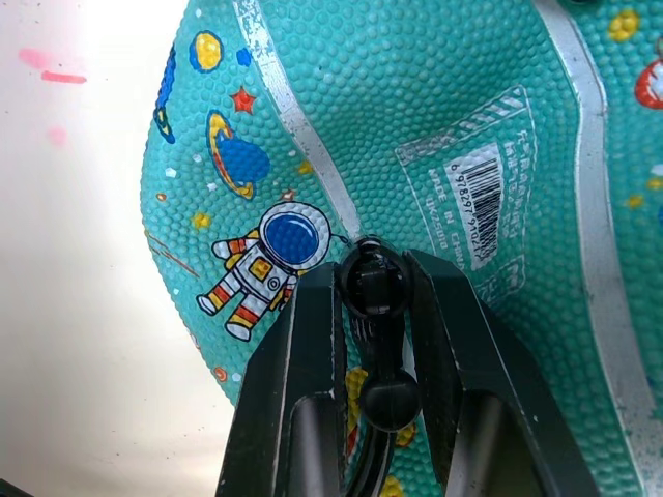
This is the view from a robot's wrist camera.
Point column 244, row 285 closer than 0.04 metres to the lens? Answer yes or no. no
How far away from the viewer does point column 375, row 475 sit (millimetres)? approx. 93 millimetres
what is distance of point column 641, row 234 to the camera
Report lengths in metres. approx. 0.069 metres
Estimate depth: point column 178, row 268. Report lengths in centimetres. approx. 10.5 centimetres
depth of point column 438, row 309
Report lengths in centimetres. approx. 7.5 centimetres
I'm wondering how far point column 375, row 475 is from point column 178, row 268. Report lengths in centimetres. approx. 7.0 centimetres
